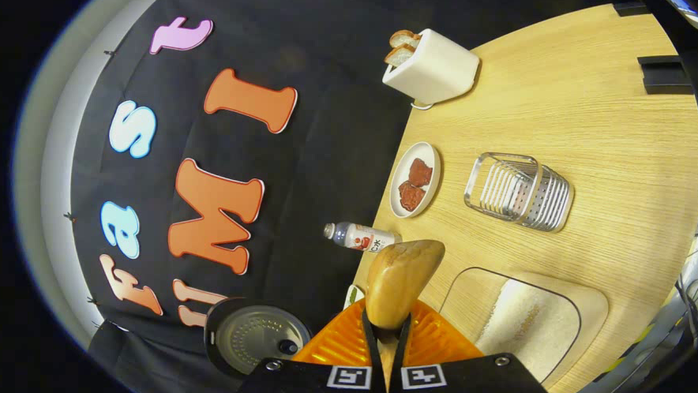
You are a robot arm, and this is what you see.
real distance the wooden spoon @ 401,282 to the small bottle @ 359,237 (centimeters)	48
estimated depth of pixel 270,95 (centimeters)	72
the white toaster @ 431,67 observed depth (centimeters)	42
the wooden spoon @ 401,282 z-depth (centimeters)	10
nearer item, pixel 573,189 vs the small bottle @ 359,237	pixel 573,189
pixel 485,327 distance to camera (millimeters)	295
